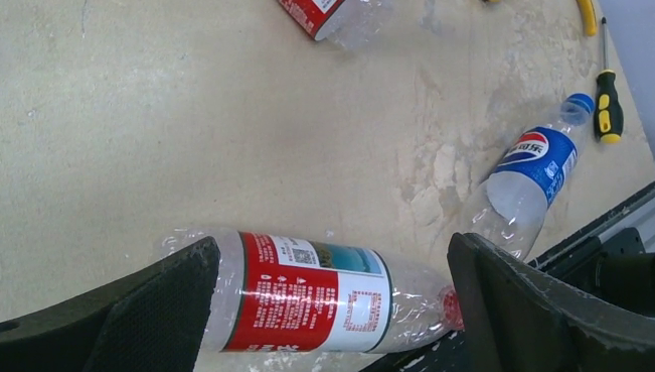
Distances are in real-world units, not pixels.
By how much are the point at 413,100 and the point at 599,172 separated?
0.286 meters

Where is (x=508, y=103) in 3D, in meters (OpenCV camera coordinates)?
(0.190, -0.086, 0.434)

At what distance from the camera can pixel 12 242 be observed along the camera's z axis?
0.749 ft

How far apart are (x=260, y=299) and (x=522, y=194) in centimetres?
22.9

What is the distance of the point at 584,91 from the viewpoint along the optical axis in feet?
1.668

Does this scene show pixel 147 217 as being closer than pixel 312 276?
No

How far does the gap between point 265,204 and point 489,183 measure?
0.187 metres

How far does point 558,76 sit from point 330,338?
1.405 ft

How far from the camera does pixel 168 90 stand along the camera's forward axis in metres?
0.276

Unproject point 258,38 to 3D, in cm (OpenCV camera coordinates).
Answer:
(-4.9, -10.5, 31.1)

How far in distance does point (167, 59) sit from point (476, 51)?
0.972ft

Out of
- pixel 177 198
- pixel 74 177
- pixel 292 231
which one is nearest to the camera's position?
pixel 74 177

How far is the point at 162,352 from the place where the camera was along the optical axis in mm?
105

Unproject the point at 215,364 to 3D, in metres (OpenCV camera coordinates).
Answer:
(-0.064, 0.104, 0.261)

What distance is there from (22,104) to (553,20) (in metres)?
0.539

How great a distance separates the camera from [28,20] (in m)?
0.248

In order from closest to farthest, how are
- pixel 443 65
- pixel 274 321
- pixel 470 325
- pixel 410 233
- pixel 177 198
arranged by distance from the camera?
pixel 470 325 → pixel 274 321 → pixel 177 198 → pixel 410 233 → pixel 443 65

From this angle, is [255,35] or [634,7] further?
[634,7]

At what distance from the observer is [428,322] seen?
10.60 inches

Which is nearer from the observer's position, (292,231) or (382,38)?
(292,231)

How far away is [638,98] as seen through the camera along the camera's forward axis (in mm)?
608

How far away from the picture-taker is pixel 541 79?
0.470 metres

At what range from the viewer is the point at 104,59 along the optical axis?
26.2 centimetres
